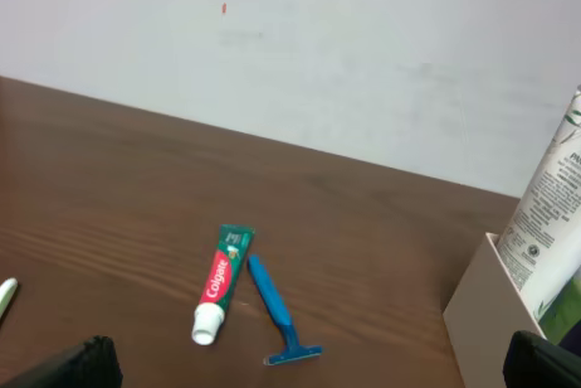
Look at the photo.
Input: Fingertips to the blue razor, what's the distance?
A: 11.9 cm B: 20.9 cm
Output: B
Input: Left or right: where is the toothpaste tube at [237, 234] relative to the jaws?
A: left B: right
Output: A
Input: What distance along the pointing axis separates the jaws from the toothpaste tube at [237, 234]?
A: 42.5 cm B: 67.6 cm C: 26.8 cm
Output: C
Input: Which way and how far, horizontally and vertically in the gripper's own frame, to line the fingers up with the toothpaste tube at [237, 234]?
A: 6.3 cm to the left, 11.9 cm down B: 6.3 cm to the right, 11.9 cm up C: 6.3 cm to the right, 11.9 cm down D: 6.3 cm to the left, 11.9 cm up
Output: A
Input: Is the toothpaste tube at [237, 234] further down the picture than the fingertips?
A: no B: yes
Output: A
